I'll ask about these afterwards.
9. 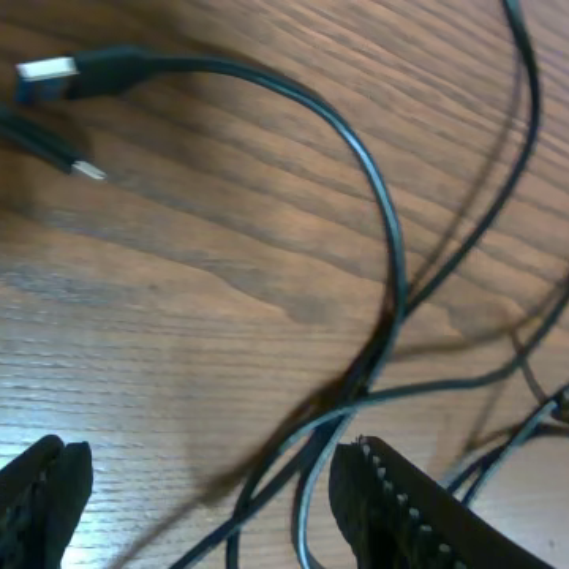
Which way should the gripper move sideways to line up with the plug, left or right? Left.
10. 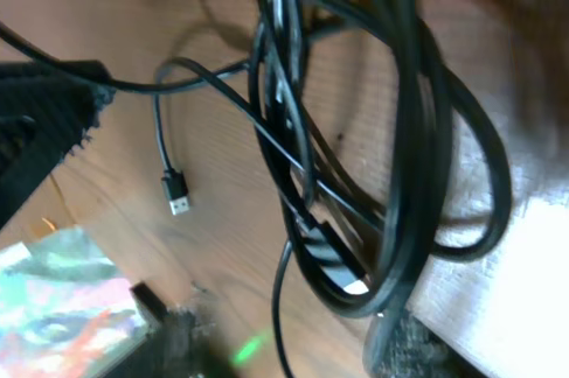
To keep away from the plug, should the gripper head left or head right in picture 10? Right.
